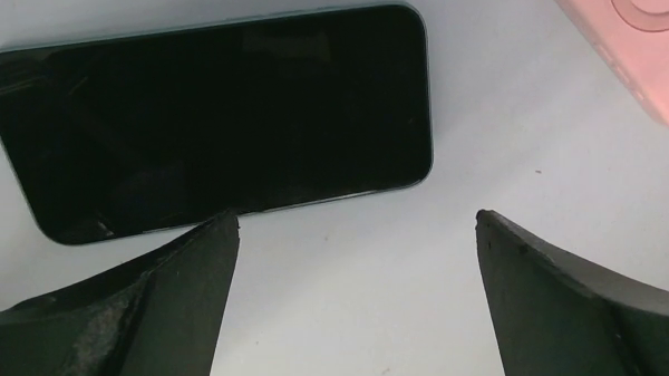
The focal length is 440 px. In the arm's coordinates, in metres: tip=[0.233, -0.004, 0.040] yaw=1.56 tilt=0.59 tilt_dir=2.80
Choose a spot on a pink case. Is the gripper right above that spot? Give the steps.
Pink case: at (624, 0)
Where the gripper would land: (343, 197)
Offset right in the image ≈ 0.110 m
Offset up in the image ≈ 0.072 m
Image right, in the arm's axes = (cos(yaw), sin(yaw)) = (cos(1.56), sin(1.56)) = (0.011, 1.000)
Image up, in the arm's axes = (-sin(yaw), cos(yaw)) = (-1.000, 0.011)
Move = offset right · image right + offset up · image up = 0.110 · (0.011, 1.000) + 0.072 · (-1.000, 0.011) = (-0.071, 0.111) m
Target = tip + move = (0.233, -0.004) + (-0.071, 0.111) = (0.162, 0.107) m
Length of the move = √((-0.071)² + 0.111²) = 0.132 m
Lined up (within 0.02 m)? 0.132 ≥ 0.02, so no
